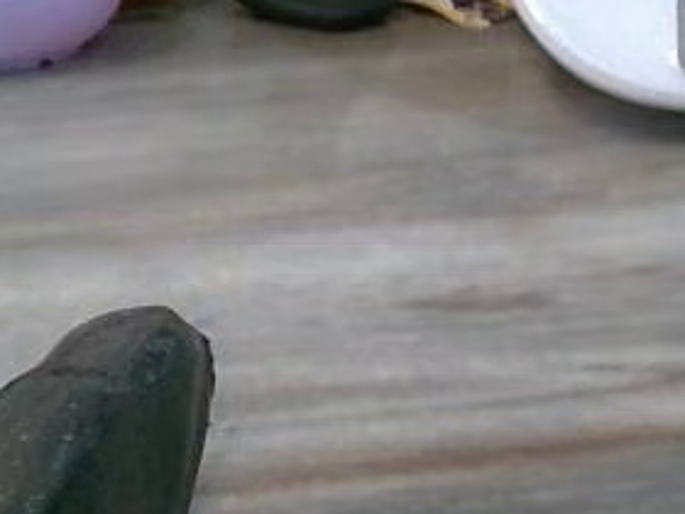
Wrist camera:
Input: Compare the depth of the spot at [13, 270] and the spot at [143, 348]; which is closer to the camera? Answer in a sentence.
Output: The closer one is the spot at [143, 348].
Input: Is the distance from the camera to the spot at [160, 329] smaller than the distance from the camera to the spot at [507, 201]?
Output: yes
Input: Give me the depth of the spot at [492, 8]. A rough figure will do. Tell me briefly.
Output: Maybe 61 centimeters.
Input: The spot at [160, 329] is how far from the spot at [429, 221]? A rough figure will do. Tell me briefly.
Output: About 27 centimeters, straight-line.
Input: Tell me the distance from the camera to the spot at [429, 221]. A rough figure will do. Answer in a sentence.
Output: The spot at [429, 221] sits about 35 centimeters away.
Input: Can you estimate how far the spot at [13, 270] is from the spot at [47, 287]? A rough figure will do. Tell me briefly.
Output: Approximately 2 centimeters.
Input: Please tell me the depth of the spot at [47, 287] as seen from the camera. A rough figure will do. Answer in a sentence.
Output: I'd say 32 centimeters.
